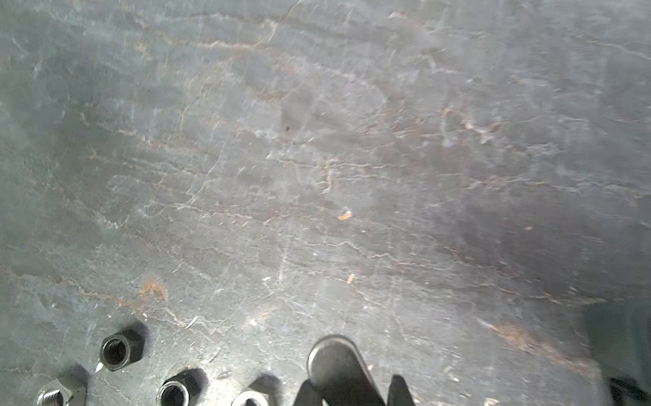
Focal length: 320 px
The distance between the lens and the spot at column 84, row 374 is 22.3 cm.
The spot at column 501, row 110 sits 21.3 cm from the camera.
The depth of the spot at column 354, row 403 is 7.8 cm.
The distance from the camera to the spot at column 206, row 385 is 20.9 cm.
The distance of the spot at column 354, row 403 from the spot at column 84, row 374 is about 23.0 cm.
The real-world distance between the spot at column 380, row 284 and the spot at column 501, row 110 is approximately 14.0 cm.
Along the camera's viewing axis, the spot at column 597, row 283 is 18.2 cm out.
